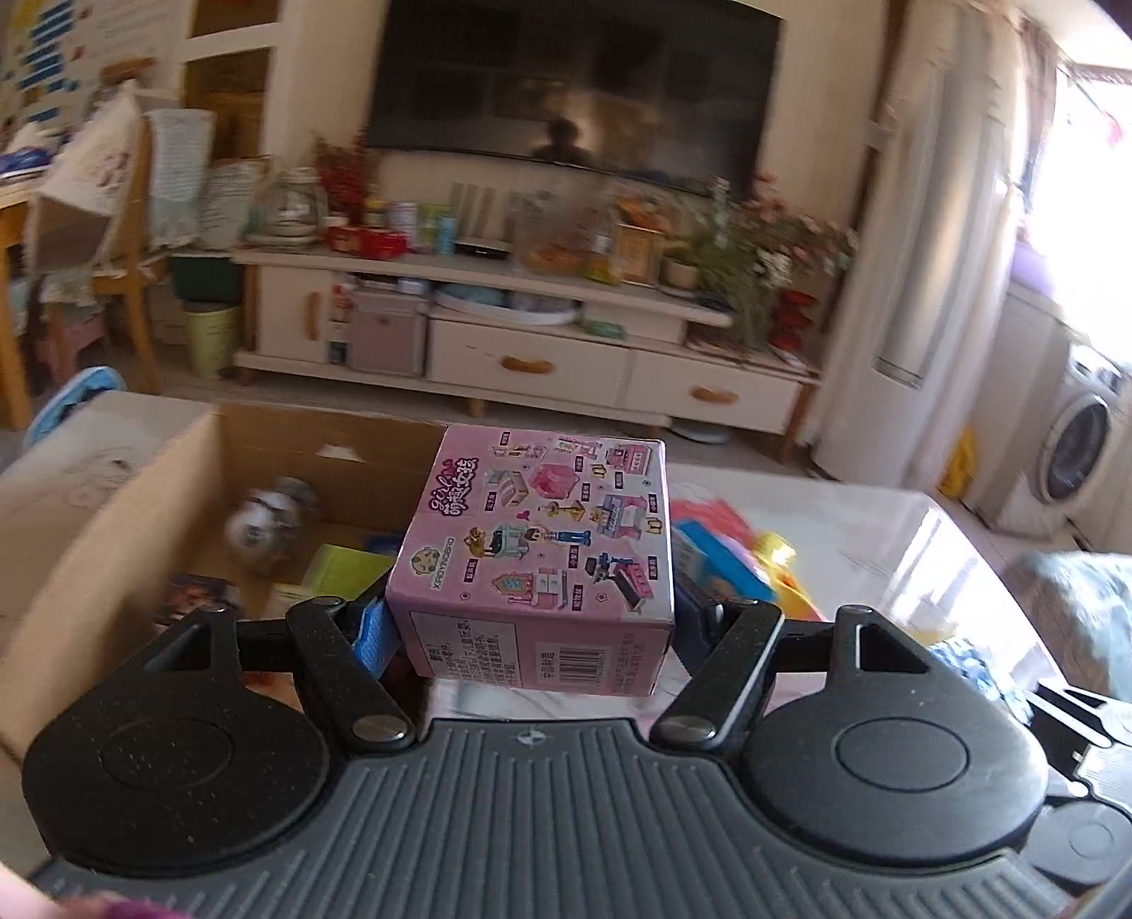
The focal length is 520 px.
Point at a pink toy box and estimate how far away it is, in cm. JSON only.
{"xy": [545, 523], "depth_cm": 12.2}
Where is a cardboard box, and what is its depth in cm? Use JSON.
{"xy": [106, 536], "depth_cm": 20.7}
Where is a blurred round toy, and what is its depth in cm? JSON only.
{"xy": [264, 519], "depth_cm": 29.8}
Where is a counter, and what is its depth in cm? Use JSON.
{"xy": [884, 565], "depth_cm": 44.3}
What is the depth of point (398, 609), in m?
0.11
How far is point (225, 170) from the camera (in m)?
1.27
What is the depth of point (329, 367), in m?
1.35
